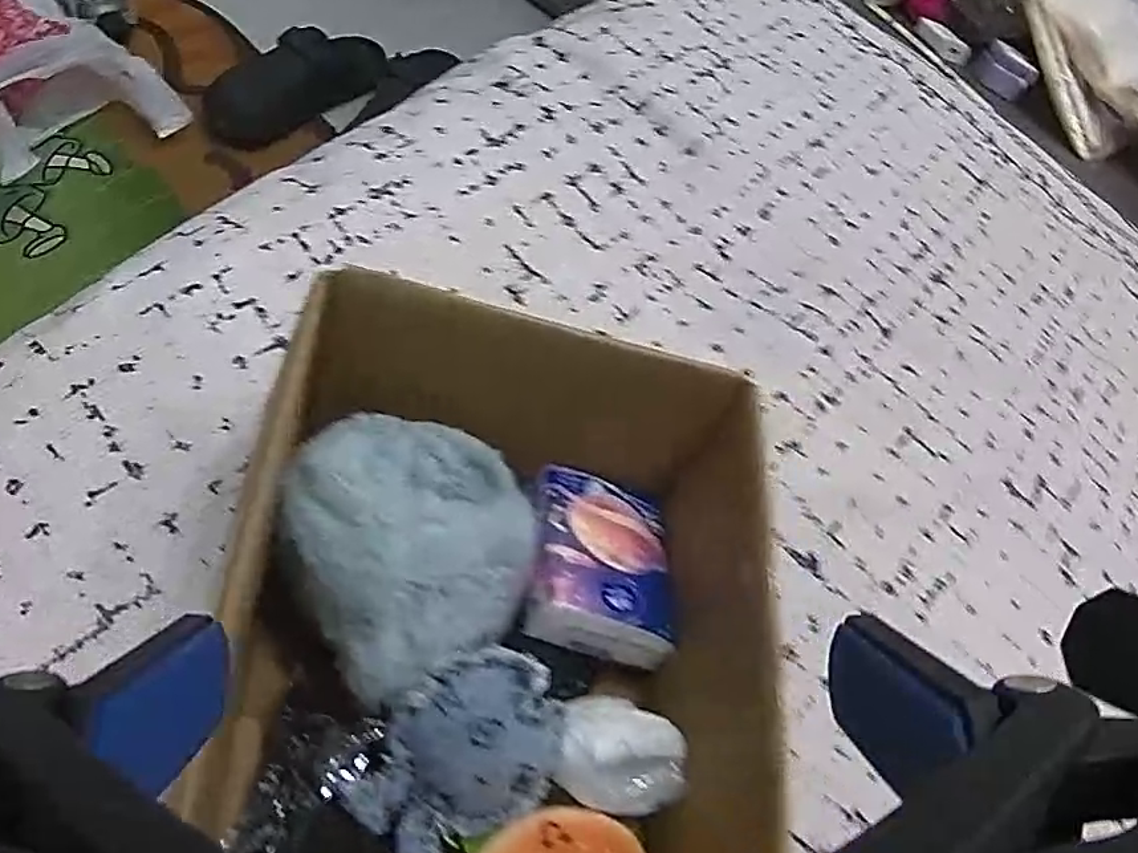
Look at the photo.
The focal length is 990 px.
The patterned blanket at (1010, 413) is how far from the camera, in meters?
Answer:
0.515m
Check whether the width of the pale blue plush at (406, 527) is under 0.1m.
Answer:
Yep
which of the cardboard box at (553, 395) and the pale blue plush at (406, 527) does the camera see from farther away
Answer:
The cardboard box
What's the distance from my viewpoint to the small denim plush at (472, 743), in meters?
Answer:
0.267m
